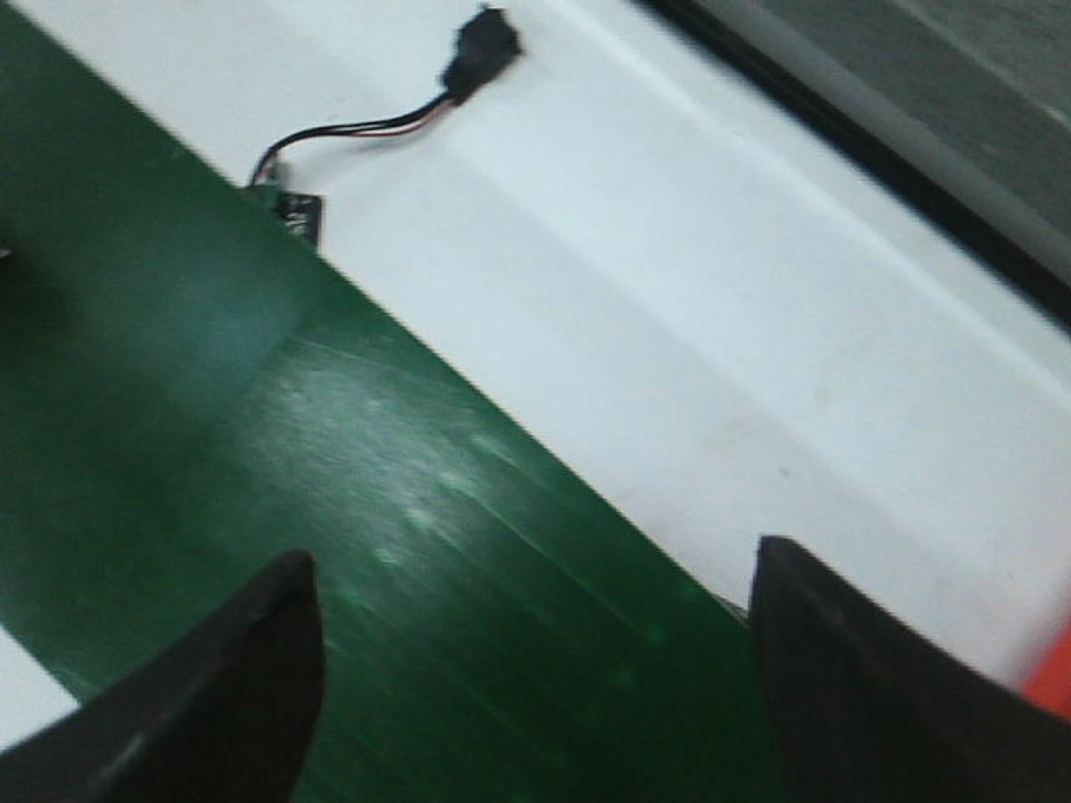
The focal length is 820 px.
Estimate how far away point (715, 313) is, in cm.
32.4
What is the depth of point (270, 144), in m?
0.333
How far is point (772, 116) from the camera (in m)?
0.339
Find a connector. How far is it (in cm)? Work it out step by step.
Location: (489, 42)
Edges: (459, 35), (496, 76)
Size in pixels = √((496 − 459)² + (76 − 35)²) = 55 px
True size ≈ 2.1 cm
Distance from the camera = focal length × true size / size in pixels = 820 × 2.1 / 55 = 31.3 cm
